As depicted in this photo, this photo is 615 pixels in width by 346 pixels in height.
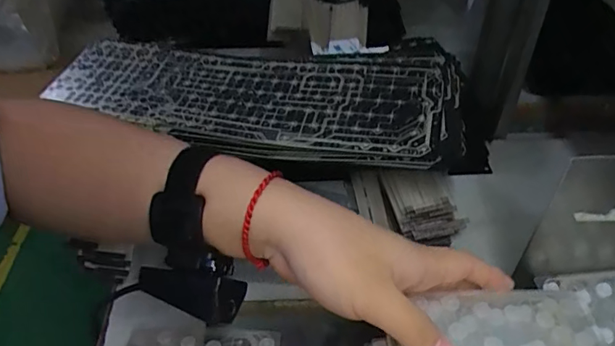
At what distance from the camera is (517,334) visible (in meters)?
0.305

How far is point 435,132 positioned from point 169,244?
23.7cm

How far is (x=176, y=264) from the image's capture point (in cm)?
33.5

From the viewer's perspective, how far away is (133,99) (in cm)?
47.0

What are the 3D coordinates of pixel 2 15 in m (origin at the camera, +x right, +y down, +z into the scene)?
(-0.468, -0.242, 0.761)

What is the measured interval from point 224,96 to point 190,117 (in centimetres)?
4.2

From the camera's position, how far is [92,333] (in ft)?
1.374

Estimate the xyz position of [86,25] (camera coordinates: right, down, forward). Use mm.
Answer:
(-379, -254, 852)

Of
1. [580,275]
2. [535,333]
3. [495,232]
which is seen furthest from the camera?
[495,232]

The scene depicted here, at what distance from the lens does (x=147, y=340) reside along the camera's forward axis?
1.219ft

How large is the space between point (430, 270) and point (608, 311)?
0.163 metres

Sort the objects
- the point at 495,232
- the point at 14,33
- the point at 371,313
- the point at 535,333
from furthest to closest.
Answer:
1. the point at 14,33
2. the point at 495,232
3. the point at 535,333
4. the point at 371,313

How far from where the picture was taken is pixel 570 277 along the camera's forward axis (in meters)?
0.382

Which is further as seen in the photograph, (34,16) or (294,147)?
(34,16)

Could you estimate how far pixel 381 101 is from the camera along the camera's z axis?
17.97 inches

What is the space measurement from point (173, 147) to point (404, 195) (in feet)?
0.705

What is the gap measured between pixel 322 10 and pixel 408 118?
0.245 m

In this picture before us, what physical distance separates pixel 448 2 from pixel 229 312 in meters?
0.710

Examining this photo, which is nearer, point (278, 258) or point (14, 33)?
point (278, 258)

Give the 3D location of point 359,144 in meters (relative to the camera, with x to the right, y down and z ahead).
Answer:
(0.044, -0.024, 0.420)

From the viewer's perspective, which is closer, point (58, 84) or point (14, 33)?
point (58, 84)

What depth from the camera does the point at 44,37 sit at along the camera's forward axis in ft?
2.735

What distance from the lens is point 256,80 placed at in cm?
49.3
